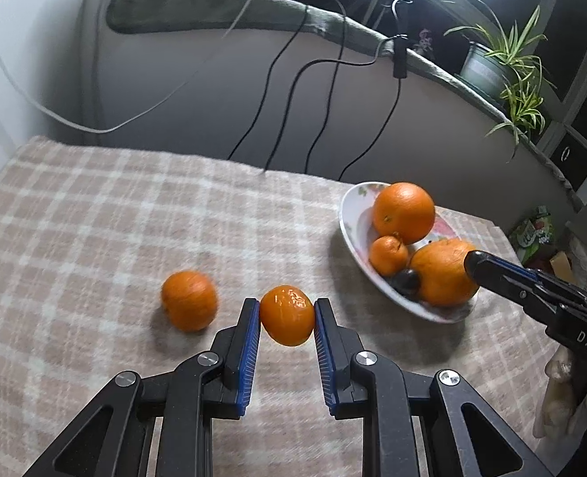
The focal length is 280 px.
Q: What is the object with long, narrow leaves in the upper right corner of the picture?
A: A potted green plant.
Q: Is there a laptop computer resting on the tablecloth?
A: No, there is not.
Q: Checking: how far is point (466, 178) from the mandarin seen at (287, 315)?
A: about 61.1 cm
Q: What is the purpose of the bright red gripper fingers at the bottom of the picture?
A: The gripper fingers are dark grey or black rather than bright red, and they appear to be for grasping objects.
